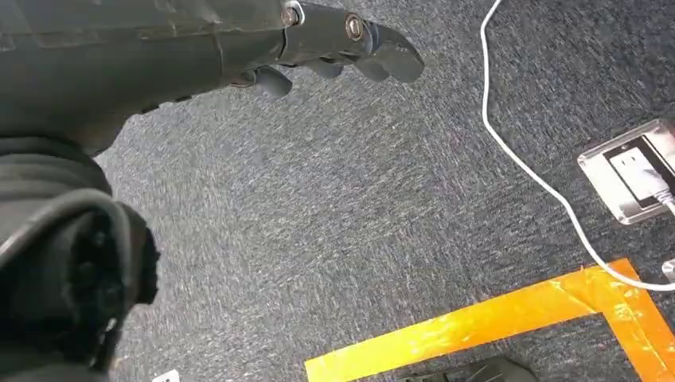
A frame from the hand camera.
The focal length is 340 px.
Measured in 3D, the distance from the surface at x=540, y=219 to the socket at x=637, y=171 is 14.4 centimeters.
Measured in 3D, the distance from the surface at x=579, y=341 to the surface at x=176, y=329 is 105.7 centimeters.
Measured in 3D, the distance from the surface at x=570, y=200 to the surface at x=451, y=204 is 18.7 centimeters.
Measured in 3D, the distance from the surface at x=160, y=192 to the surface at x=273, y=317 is 65.3 centimeters.
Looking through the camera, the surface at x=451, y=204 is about 63.9 centimeters away.
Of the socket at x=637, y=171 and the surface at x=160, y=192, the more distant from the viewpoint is the surface at x=160, y=192.
